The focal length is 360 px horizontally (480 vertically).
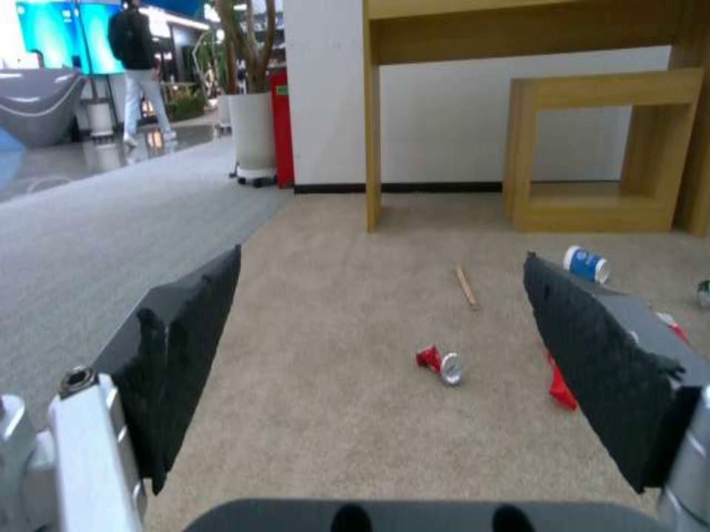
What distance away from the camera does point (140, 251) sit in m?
1.668

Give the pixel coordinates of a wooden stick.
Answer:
(467, 285)

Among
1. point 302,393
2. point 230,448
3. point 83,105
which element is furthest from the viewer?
point 83,105

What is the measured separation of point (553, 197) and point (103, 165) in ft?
14.306

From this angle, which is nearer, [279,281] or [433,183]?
[279,281]

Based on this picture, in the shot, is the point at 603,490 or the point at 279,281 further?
the point at 279,281

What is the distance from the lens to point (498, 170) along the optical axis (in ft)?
7.058

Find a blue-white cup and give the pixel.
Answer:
(586,264)

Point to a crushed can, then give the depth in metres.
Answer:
(440, 364), 0.876 metres

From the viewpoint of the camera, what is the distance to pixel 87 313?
3.985ft

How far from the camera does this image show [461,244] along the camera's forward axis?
1.521 meters

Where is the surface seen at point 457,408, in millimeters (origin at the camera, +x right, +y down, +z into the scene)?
(227, 230, 786)

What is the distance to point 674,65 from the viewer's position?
1.617 m

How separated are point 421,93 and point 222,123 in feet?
16.121

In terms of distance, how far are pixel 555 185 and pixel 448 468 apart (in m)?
1.531

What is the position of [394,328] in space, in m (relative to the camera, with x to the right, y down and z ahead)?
(0.120, 0.130, 1.049)

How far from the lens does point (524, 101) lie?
1.561 meters

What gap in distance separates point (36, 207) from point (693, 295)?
350.8cm

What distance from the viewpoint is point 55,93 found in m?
5.721

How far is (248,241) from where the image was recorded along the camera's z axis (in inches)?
66.80
